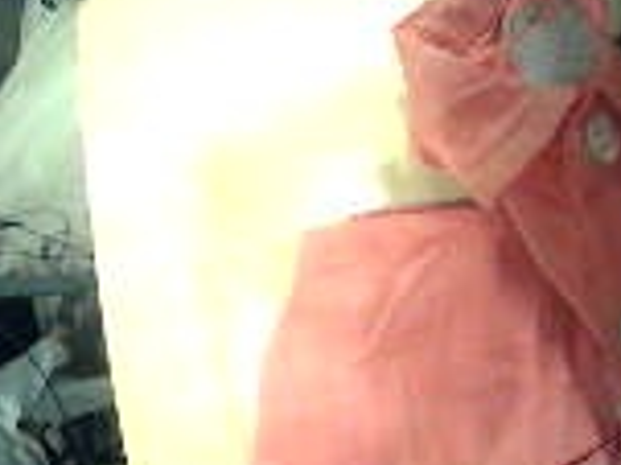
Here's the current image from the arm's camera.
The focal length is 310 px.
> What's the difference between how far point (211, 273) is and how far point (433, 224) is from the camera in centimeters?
6.0 cm
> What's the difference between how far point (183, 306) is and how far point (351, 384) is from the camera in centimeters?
4.5 cm
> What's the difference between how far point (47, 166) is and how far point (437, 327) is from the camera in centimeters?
114.2 cm
